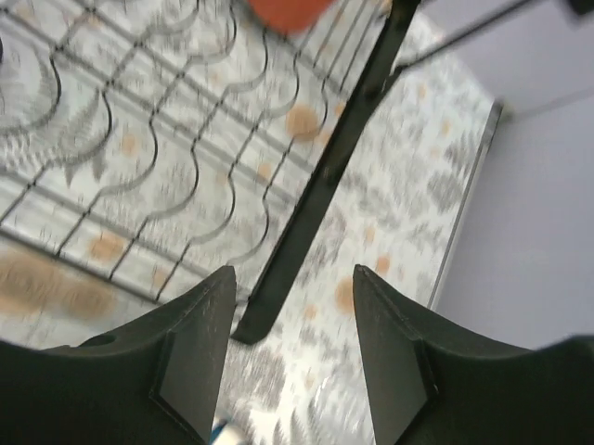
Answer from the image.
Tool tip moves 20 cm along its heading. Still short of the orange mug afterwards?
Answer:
yes
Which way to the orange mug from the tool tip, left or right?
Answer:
left
